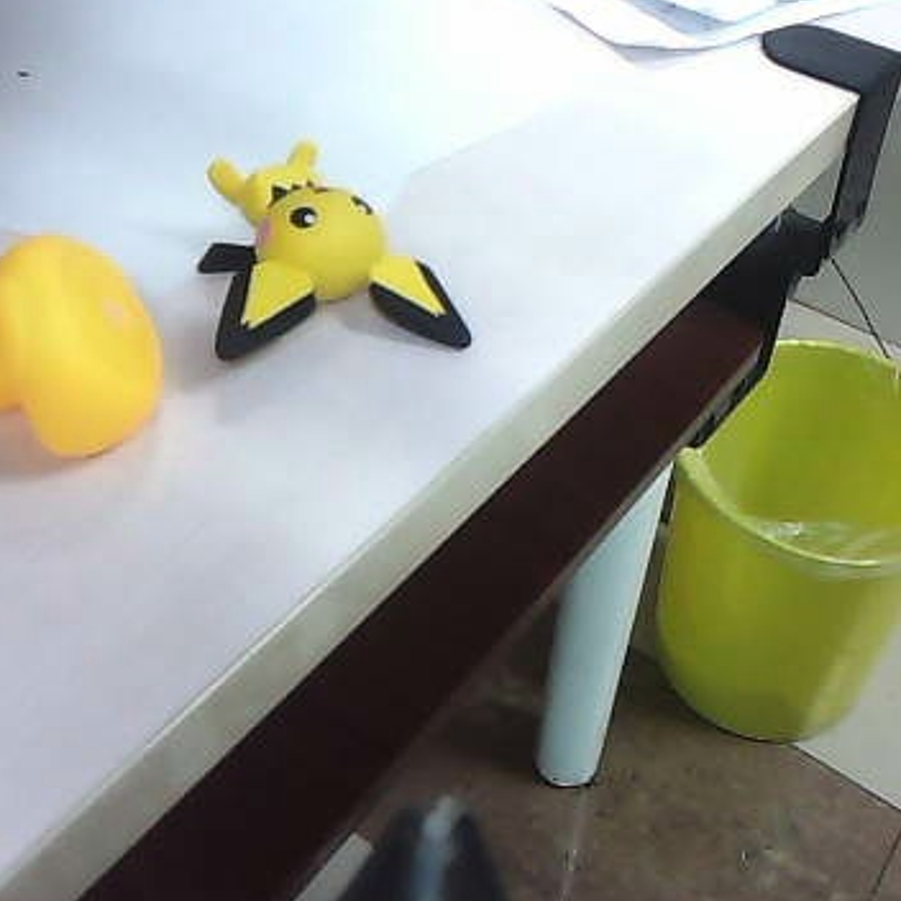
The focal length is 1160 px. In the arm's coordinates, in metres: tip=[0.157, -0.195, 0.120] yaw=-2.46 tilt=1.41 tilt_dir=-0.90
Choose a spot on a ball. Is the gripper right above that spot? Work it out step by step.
Ball: at (44, 341)
Spot straight below the gripper: below the image
Error right in the image: about -0.092 m
Error up in the image: about 0.140 m
Image right, in the arm's axes = (cos(yaw), sin(yaw)) = (cos(-2.46), sin(-2.46)) = (-0.777, -0.630)
Image up, in the arm's axes = (-sin(yaw), cos(yaw)) = (0.630, -0.777)
Move = error right * image right + error up * image up = -0.092 * (-0.777, -0.630) + 0.140 * (0.630, -0.777) = (0.160, -0.051) m
New position = tip + move = (0.157, -0.195) + (0.160, -0.051) = (0.317, -0.246) m
Distance to move = sqrt(0.160^2 + (-0.051)^2) = 0.168 m
Lined up (within 0.02 m)? 0.168 >= 0.02, so no
